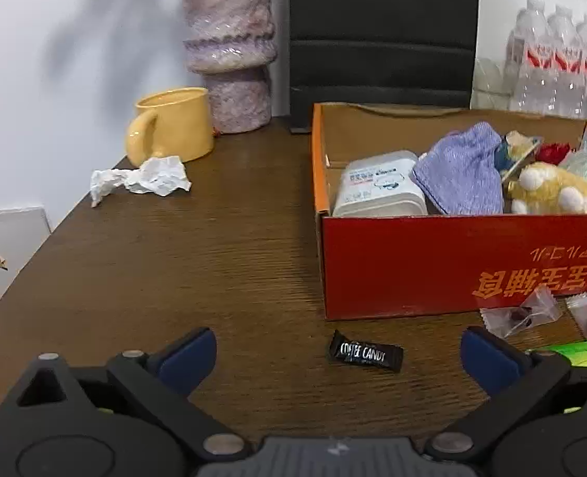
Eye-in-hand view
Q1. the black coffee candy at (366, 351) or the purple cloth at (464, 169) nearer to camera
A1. black coffee candy

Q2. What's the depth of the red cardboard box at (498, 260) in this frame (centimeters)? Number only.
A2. 19.3

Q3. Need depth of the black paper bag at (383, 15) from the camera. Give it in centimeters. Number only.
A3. 44.1

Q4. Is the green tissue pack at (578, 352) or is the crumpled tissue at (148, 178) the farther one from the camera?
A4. crumpled tissue

